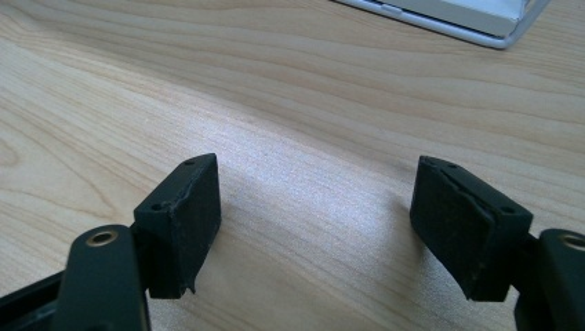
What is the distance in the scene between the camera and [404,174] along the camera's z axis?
0.11m

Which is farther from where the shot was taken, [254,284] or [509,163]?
[509,163]

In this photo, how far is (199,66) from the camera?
13.9 centimetres

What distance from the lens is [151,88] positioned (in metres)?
0.13

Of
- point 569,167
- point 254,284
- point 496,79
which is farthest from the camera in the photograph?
point 496,79

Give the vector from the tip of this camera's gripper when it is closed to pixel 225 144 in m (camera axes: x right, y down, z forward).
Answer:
(-0.035, -0.015, 0.007)

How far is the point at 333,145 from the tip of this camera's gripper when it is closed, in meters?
0.02

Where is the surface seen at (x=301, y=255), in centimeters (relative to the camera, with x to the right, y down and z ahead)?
(0.3, 3.0, 9.9)

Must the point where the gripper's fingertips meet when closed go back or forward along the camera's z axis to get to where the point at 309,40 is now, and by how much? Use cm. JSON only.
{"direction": "forward", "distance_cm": 3.5}

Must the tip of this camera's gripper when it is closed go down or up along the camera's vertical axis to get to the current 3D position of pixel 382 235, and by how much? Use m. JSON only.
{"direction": "down", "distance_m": 0.017}

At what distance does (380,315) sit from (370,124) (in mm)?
71

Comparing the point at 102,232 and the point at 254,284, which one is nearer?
the point at 102,232

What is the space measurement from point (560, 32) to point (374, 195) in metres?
0.14

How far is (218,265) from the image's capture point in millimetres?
98

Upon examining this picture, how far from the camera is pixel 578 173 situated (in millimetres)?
114

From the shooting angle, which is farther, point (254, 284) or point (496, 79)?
point (496, 79)

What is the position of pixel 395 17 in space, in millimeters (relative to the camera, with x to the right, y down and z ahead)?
(53, -76, 154)

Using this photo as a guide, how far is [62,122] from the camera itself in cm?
12.5

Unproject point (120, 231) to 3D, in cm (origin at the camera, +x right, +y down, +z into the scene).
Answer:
(-3.7, 1.4, 6.4)

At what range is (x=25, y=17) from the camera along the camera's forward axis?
156mm

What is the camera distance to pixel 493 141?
0.12 meters

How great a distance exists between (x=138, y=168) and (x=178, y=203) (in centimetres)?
6.0

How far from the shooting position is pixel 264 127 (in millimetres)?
123

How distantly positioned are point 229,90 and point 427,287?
4.24 inches

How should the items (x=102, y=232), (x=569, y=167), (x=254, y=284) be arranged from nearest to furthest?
(x=102, y=232), (x=254, y=284), (x=569, y=167)

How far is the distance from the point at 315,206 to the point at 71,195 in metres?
0.09

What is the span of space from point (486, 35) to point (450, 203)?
0.11 metres
